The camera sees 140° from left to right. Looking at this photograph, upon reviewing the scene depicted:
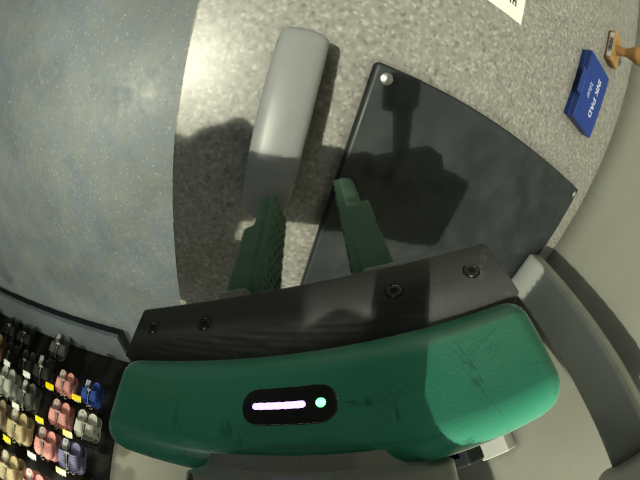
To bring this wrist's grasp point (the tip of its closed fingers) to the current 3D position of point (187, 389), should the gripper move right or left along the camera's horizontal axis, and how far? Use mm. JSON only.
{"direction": "left", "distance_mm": 24}

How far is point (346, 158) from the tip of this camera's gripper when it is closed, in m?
0.088

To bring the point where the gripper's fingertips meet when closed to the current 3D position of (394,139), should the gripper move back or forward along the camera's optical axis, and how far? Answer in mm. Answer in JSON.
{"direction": "forward", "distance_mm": 61}

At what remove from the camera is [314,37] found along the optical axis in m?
0.133

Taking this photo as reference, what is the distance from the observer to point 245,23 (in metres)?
0.148

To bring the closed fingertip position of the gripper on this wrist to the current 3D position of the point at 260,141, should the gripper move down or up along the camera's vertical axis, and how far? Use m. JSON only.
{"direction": "up", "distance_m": 0.041}

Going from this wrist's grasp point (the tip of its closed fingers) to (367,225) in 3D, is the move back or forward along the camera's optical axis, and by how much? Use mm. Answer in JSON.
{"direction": "back", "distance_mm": 48}

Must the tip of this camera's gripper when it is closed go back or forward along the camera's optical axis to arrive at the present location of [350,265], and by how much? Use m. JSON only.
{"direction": "back", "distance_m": 0.061}

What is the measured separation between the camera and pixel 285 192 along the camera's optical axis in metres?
0.180

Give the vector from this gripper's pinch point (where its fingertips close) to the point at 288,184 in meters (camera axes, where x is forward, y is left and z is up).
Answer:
(0.026, 0.015, 0.016)

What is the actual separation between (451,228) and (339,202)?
0.215 meters

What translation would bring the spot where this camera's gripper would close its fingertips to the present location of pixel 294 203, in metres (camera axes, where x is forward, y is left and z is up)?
(0.100, 0.018, 0.013)

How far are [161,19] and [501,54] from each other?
3.909ft

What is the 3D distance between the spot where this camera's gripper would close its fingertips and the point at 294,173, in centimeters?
3.5

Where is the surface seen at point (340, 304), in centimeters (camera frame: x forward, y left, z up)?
(6.1, -0.5, -1.5)

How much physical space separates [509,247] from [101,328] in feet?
8.644

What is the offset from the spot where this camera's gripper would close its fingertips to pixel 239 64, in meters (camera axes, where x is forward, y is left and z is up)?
(0.018, 0.057, 0.116)

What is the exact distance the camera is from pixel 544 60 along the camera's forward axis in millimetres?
171

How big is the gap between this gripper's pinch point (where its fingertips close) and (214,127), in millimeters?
119

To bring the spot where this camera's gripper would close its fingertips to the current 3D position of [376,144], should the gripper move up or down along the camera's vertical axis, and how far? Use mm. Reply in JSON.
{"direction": "up", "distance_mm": 60}
